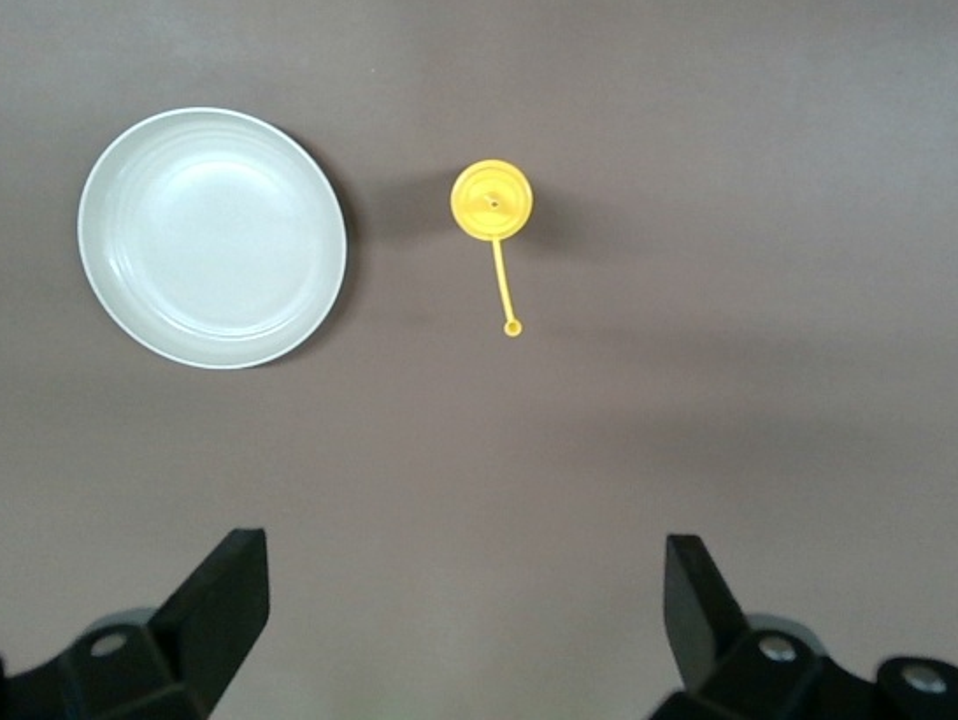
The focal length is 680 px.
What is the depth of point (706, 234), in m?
0.553
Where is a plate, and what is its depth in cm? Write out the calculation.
Location: (209, 229)
Endpoints: (114, 141), (308, 335)
Apparent size = √((308 - 114)² + (335 - 141)²) = 274 px
Real size ≈ 20.1 cm
Distance from the camera = focal length · real size / apparent size = 680 · 20.1 / 274 = 49.9 cm
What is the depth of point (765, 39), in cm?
52.5
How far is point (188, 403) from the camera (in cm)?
56.0
